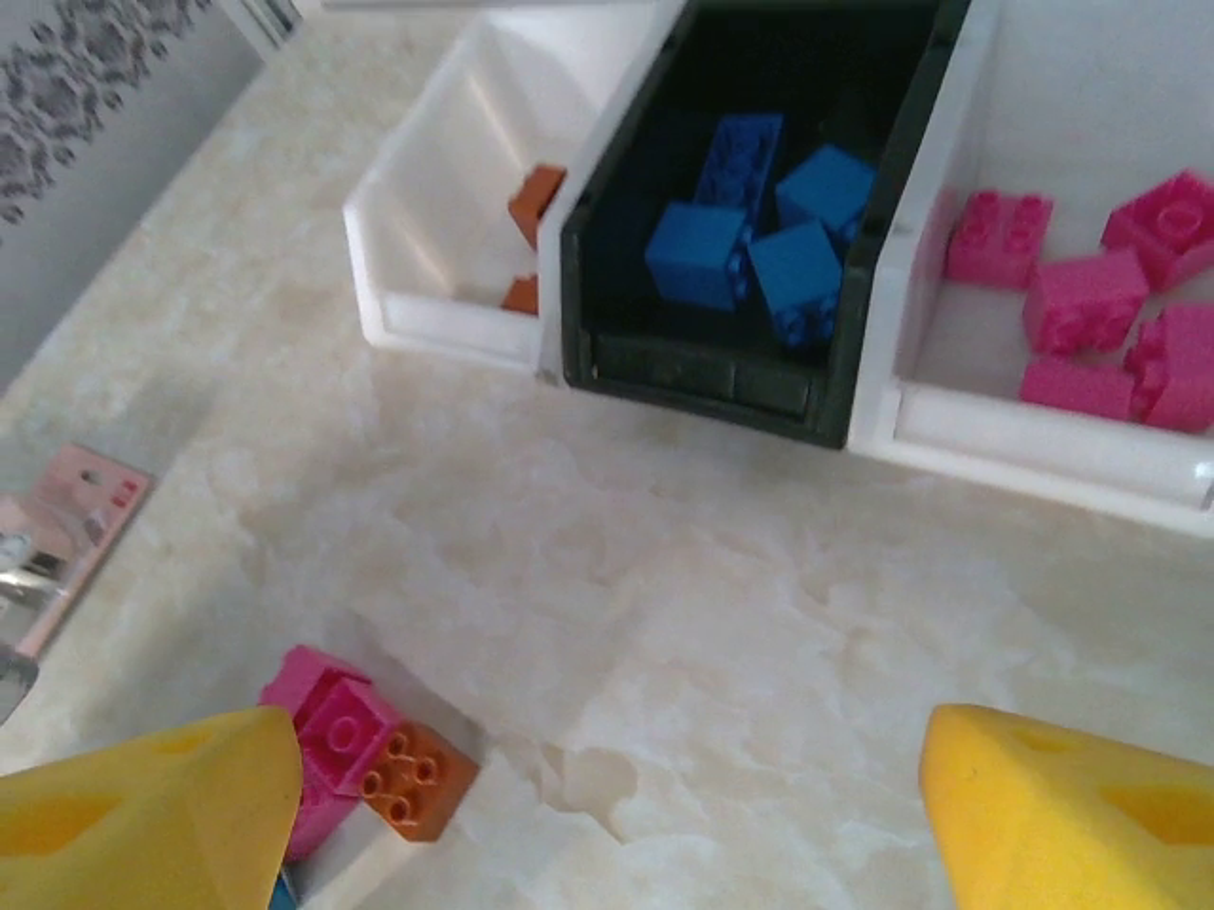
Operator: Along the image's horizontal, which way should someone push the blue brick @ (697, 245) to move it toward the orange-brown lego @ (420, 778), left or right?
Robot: Left
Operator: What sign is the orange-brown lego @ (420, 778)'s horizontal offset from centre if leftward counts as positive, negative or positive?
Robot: Positive
